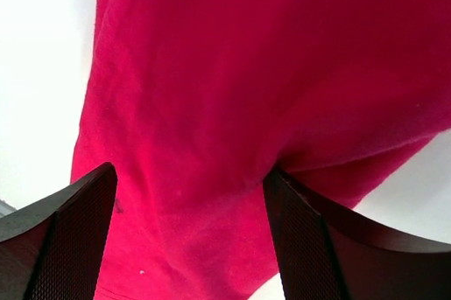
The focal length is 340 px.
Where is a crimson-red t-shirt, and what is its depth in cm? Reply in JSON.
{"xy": [300, 45], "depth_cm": 10.7}
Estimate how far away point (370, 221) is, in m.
0.085
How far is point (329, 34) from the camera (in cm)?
10.3
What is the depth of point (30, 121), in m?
0.199
